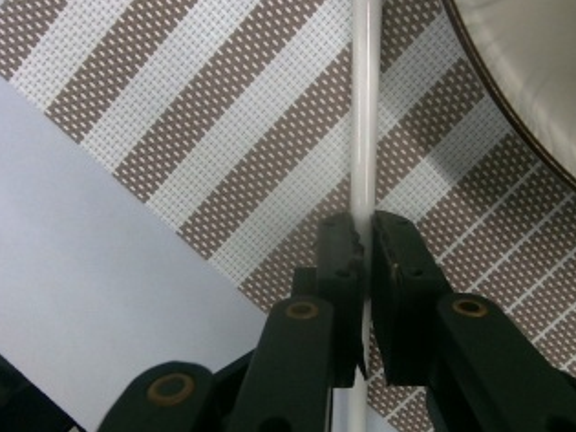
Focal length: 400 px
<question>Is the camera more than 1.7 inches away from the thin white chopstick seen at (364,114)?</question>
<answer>yes</answer>
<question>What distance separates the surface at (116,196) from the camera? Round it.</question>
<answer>Looks like 4 inches.</answer>
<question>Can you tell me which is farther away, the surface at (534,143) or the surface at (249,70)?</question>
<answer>The surface at (249,70), by depth.</answer>
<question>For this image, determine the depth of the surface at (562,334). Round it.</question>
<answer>Somewhere near 4 inches.</answer>
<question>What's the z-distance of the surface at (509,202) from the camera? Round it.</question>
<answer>4 inches or so.</answer>
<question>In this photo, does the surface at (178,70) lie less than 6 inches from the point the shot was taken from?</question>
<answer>yes</answer>
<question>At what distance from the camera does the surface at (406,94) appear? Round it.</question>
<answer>Somewhere near 4 inches.</answer>
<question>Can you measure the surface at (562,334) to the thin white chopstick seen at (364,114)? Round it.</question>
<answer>3 inches or so.</answer>
